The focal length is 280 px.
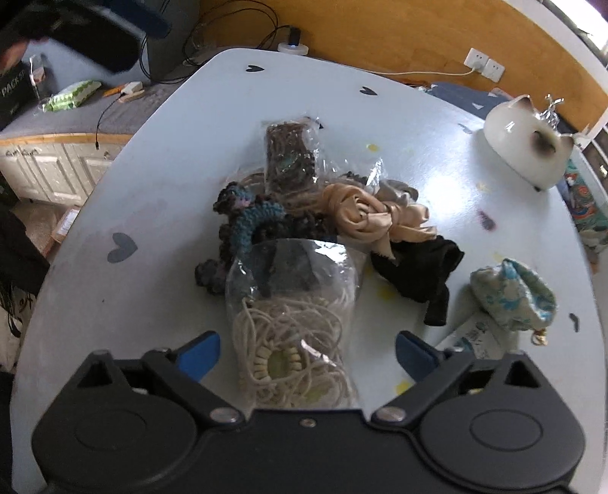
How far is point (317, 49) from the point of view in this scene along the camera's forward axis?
836 mm

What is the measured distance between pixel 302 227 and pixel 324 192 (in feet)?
0.120

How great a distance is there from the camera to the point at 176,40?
0.652 meters

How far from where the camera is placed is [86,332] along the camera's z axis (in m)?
0.153

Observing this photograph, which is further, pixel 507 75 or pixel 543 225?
pixel 507 75

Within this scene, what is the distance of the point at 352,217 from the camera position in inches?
6.73

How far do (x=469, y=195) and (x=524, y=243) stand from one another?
9.9cm

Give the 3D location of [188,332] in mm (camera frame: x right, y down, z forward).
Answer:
(-82, 45, 173)

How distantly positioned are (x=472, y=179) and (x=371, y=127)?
150mm

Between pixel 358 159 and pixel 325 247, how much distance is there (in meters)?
0.186

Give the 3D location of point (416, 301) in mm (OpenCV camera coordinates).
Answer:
(86, 31, 217)

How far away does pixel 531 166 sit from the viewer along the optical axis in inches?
13.40

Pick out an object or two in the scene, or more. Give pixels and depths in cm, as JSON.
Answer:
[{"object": "floral pouch", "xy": [513, 296], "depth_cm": 17.5}, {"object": "black cloth", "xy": [418, 270], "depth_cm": 19.8}, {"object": "peach scrunchie", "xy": [369, 217], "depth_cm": 17.0}]

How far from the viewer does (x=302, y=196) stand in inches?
7.91

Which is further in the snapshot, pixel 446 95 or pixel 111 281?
pixel 446 95

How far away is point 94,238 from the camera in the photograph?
18.7cm

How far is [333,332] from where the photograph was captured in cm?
13.0

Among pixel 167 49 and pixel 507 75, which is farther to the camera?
pixel 507 75
